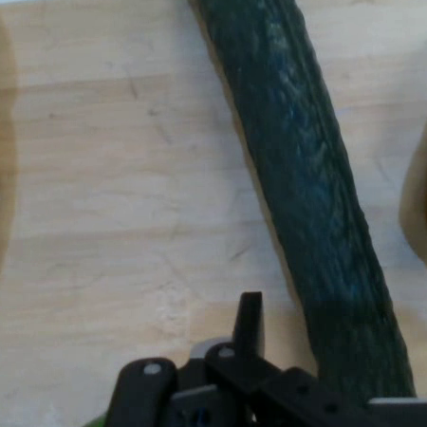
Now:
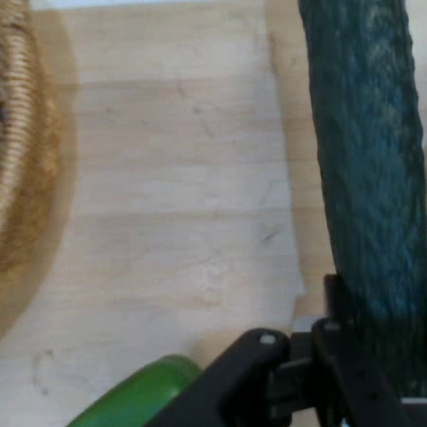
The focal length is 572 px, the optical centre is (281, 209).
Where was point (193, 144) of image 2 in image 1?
[148, 152]
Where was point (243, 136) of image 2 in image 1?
[205, 140]
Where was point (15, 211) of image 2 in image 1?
out of view
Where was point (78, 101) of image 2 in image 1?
[18, 107]
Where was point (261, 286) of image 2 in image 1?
[230, 312]
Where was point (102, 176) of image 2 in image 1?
[46, 191]
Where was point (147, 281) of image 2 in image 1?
[99, 311]
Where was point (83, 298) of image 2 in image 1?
[27, 333]
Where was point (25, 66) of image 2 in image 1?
out of view
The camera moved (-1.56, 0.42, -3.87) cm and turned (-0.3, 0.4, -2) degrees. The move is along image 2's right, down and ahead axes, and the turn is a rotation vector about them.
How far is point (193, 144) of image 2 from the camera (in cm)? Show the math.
In image 1: (148, 152)
Lens distortion: small
With the camera's turn undone = (148, 152) rotated by (0.3, -0.4, 2) degrees = (146, 144)
Parallax in x = 146 - 193 = -47 px
Pixels from centre = 146 - 281 = -135 px
Depth = (focal length * move right - pixels from centre * move ahead) / parallax = (572 * (-1.56) - (-135) * (-3.87)) / (-47) = (-892.32 - 522.45) / (-47) = -1414.77 / (-47) = 30.1 cm
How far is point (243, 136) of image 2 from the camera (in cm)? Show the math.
In image 1: (205, 140)
Lens distortion: small
With the camera's turn undone = (205, 140) rotated by (0.3, -0.4, 2) degrees = (203, 134)
Parallax in x = 203 - 243 = -40 px
Pixels from centre = 203 - 281 = -78 px
Depth = (focal length * move right - pixels from centre * move ahead) / parallax = (572 * (-1.56) - (-78) * (-3.87)) / (-40) = (-892.32 - 301.86) / (-40) = -1194.18 / (-40) = 29.9 cm
